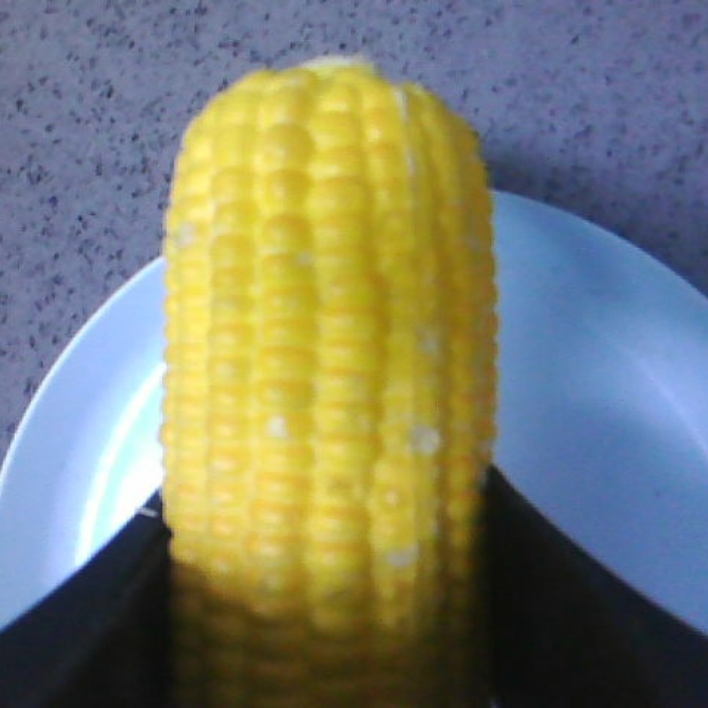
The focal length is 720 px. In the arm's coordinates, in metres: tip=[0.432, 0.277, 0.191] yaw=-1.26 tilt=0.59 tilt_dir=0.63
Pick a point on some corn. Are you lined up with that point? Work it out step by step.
Corn: at (328, 428)
Going straight down, the gripper lands at: (337, 536)
Offset right in the image ≈ 0.006 m
Offset up in the image ≈ 0.014 m
Image right, in the arm's axes = (cos(yaw), sin(yaw)) = (cos(-1.26), sin(-1.26)) = (0.306, -0.952)
Image up, in the arm's axes = (-sin(yaw), cos(yaw)) = (0.952, 0.306)
Move = offset right × image right + offset up × image up = 0.006 × (0.306, -0.952) + 0.014 × (0.952, 0.306) = (0.015, -0.001) m
New position = tip + move = (0.432, 0.277) + (0.015, -0.001) = (0.447, 0.276) m
Distance to move = √(0.015² + (-0.001)²) = 0.015 m
Lined up (within 0.02 m)? 0.015 < 0.02, so yes
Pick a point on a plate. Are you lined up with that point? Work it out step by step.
Plate: at (645, 421)
Going straight down, the gripper lands at: (337, 536)
Offset right in the image ≈ 0.058 m
Offset up in the image ≈ 0.020 m
Image right, in the arm's axes = (cos(yaw), sin(yaw)) = (cos(-1.26), sin(-1.26)) = (0.306, -0.952)
Image up, in the arm's axes = (-sin(yaw), cos(yaw)) = (0.952, 0.306)
Move = offset right × image right + offset up × image up = 0.058 × (0.306, -0.952) + 0.020 × (0.952, 0.306) = (0.037, -0.049) m
New position = tip + move = (0.432, 0.277) + (0.037, -0.049) = (0.469, 0.228) m
Distance to move = √(0.037² + (-0.049)²) = 0.061 m
Lined up (within 0.02 m)? 0.061 ≥ 0.02, so no
